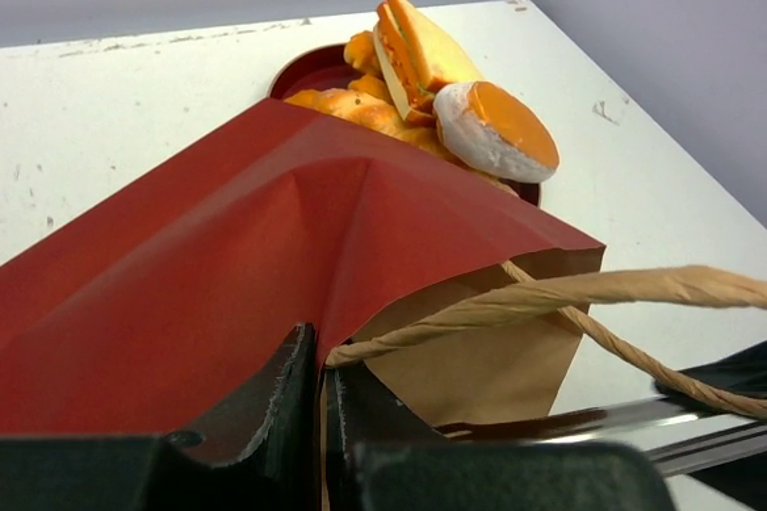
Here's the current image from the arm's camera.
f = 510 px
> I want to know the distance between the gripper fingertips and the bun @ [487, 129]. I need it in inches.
About 11.1 inches straight-line.
